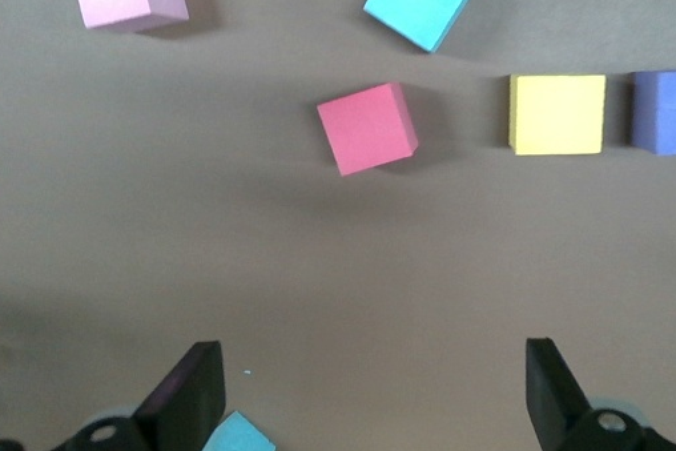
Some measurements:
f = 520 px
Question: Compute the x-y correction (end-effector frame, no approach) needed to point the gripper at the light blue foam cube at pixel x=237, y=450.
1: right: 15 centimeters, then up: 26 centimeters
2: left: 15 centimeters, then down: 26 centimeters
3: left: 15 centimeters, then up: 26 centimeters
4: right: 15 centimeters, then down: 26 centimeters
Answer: 2

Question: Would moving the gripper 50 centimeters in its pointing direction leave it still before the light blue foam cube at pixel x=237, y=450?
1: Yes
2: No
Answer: 2

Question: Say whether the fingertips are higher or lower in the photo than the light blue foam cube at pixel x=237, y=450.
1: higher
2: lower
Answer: 1

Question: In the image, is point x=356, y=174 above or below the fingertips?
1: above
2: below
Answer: 1

